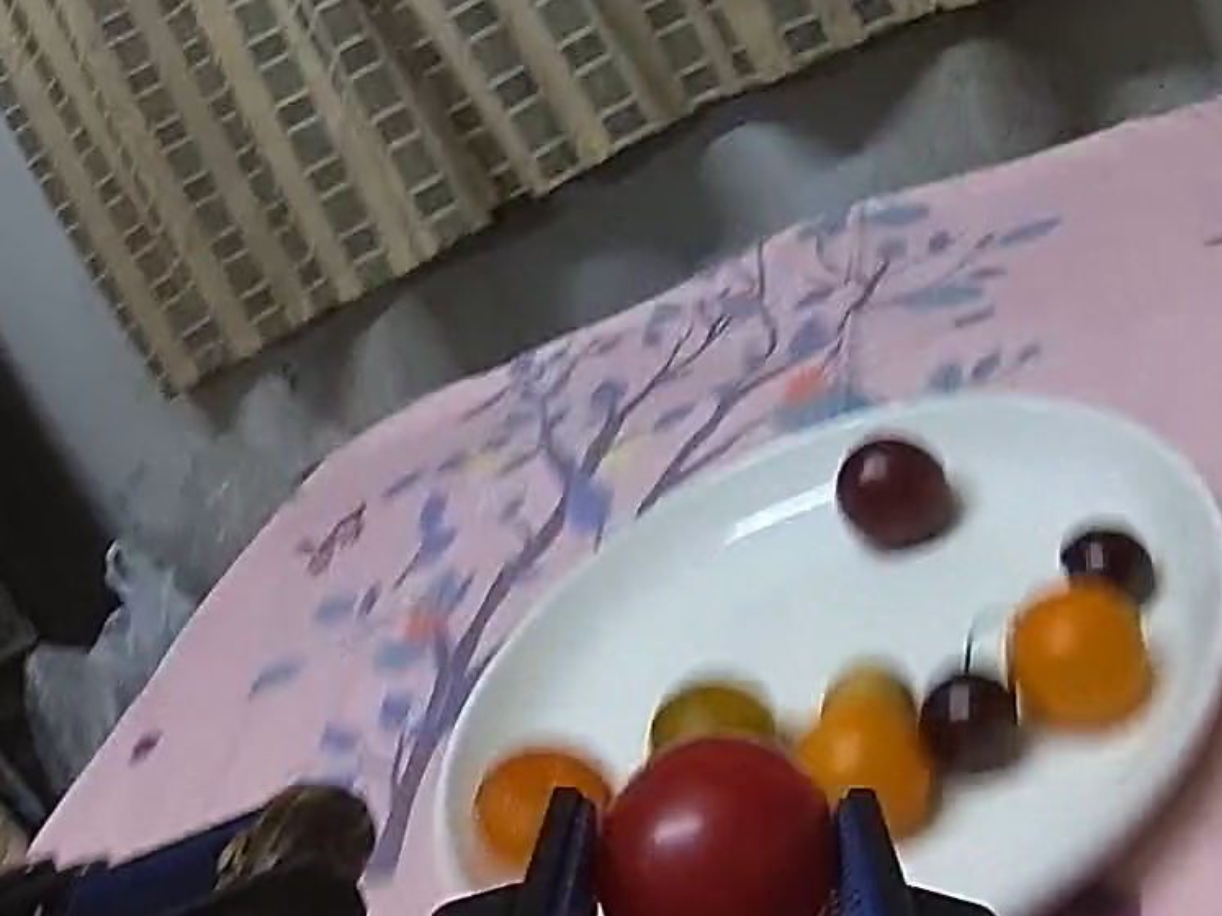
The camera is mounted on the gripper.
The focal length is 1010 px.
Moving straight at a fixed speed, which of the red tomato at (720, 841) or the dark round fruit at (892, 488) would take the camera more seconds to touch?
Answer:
the dark round fruit
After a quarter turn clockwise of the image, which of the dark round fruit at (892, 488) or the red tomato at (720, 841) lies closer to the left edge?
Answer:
the red tomato
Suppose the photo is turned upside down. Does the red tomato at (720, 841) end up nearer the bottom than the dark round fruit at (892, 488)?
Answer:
no
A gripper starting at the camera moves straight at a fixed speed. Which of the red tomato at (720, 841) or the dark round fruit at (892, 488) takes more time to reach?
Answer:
the dark round fruit
